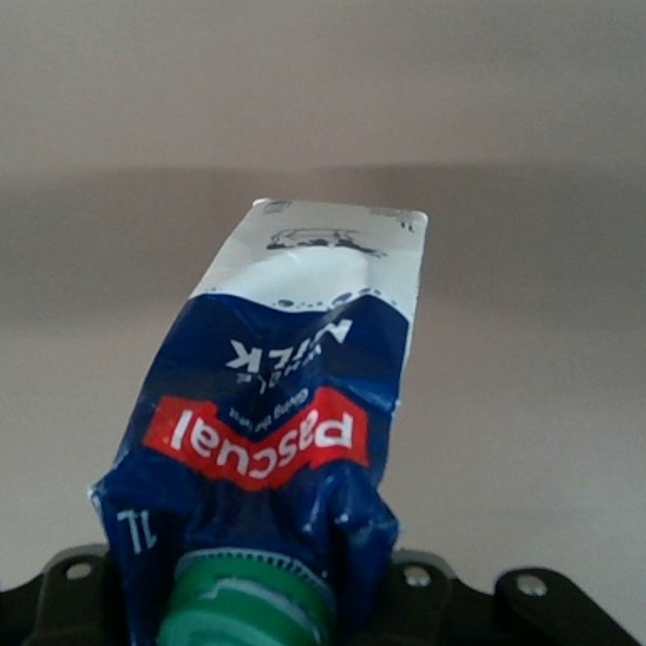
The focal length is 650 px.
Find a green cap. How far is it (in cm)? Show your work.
Location: (248, 626)
Opposite edges: (164, 617), (333, 617)
Span in pixels = 333 − 164 = 169 px
Real span ≈ 3.0 cm
Distance from the camera = focal length × real span ÷ span in pixels = 650 × 3.0 ÷ 169 = 11.5 cm
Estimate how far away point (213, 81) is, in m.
0.34
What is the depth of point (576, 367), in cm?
43.4
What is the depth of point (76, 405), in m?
0.46
